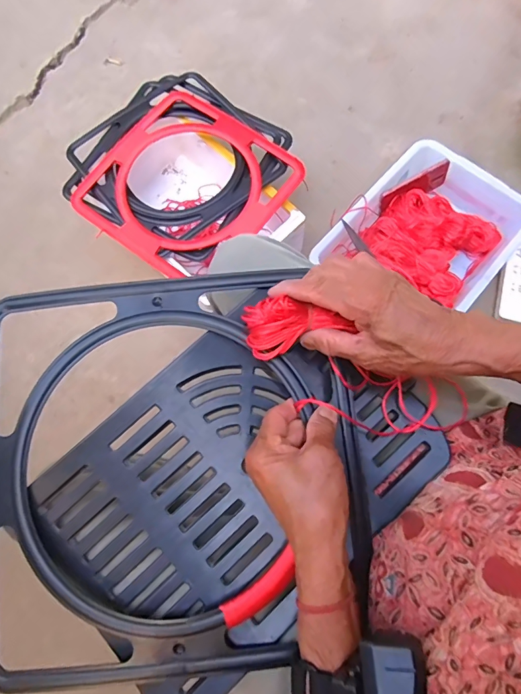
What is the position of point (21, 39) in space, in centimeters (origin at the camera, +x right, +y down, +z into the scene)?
(-68.8, -88.4, 116.3)

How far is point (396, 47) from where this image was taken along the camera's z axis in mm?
1095

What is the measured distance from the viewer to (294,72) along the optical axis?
1.124 meters

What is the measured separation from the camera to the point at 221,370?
379 mm

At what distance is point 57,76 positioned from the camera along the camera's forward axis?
43.37 inches

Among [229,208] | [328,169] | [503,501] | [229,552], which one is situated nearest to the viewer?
[503,501]

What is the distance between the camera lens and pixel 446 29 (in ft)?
3.626

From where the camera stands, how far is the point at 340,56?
3.777ft

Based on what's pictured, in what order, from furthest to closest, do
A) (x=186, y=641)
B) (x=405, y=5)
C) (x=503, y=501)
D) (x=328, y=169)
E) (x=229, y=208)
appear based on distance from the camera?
(x=405, y=5) → (x=328, y=169) → (x=229, y=208) → (x=186, y=641) → (x=503, y=501)

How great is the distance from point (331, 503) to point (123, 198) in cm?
69.3

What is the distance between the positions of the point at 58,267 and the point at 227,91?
64.8 centimetres

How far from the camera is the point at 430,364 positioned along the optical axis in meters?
0.292

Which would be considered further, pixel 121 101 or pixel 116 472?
pixel 121 101

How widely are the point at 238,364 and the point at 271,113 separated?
3.125 feet

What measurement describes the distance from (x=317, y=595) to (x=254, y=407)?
0.524 feet

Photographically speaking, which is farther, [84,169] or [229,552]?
[84,169]

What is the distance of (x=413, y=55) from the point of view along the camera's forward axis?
1091 mm

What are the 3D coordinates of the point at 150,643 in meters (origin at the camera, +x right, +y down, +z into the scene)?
(-0.088, 0.237, 0.322)

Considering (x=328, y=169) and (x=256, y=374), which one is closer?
(x=256, y=374)

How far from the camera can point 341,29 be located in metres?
1.186

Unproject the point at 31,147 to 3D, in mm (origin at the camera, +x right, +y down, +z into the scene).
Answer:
(-587, -510, 1035)

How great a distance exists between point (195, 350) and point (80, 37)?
4.071 ft

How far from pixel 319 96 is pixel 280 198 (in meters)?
0.519
